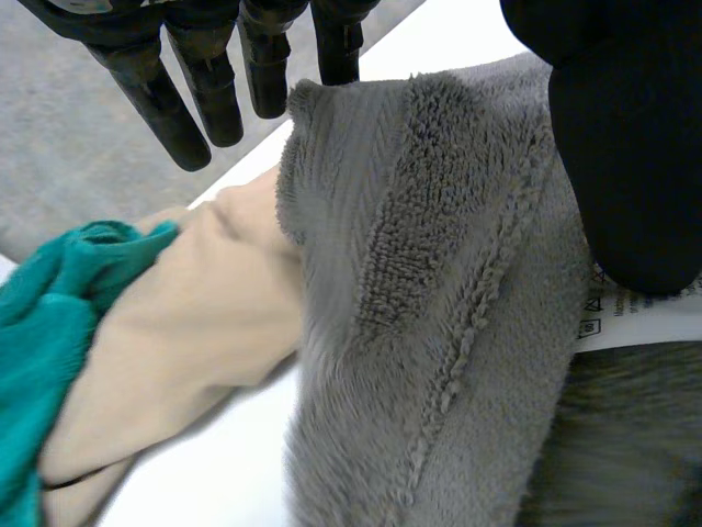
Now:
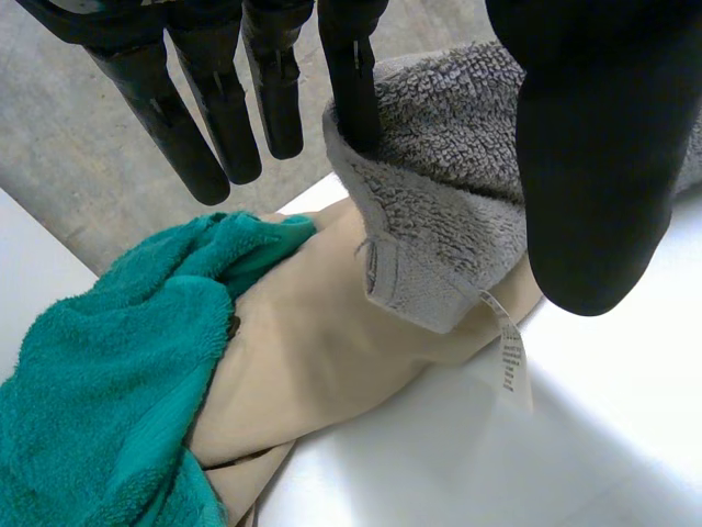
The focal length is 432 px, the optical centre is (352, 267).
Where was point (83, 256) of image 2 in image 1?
[15, 254]
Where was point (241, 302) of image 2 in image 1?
[104, 318]
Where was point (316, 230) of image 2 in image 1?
[179, 237]
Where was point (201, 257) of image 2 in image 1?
[63, 276]
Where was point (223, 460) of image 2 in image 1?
[64, 480]
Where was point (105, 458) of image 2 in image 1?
out of view
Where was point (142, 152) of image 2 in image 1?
[51, 145]
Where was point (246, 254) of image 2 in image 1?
[100, 272]
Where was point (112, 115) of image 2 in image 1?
[11, 111]
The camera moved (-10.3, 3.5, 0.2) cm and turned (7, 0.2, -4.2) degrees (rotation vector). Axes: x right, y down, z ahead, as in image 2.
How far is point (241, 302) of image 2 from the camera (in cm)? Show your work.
Same point in image 1: (104, 318)
Lens distortion: small
With the camera's turn undone = (104, 318) rotated by (-7, -0.2, 4.2) degrees = (92, 354)
Disparity in x = 92 - 241 = -149 px
Pixels from centre = 92 - 352 = -260 px
Depth = (focal length · move right - pixels from centre · move ahead) / disparity = (432 · (-10.3) - (-260) · 0.2) / (-149) = (-4449.6 - (-52)) / (-149) = -4397.6 / (-149) = 29.5 cm
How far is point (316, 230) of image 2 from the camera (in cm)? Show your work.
Same point in image 1: (179, 237)
Lens distortion: small
With the camera's turn undone = (179, 237) rotated by (-7, -0.2, 4.2) degrees = (178, 277)
Disparity in x = 178 - 316 = -138 px
Pixels from centre = 178 - 352 = -174 px
Depth = (focal length · move right - pixels from centre · move ahead) / disparity = (432 · (-10.3) - (-174) · 0.2) / (-138) = (-4449.6 - (-34.8)) / (-138) = -4414.8 / (-138) = 32.0 cm
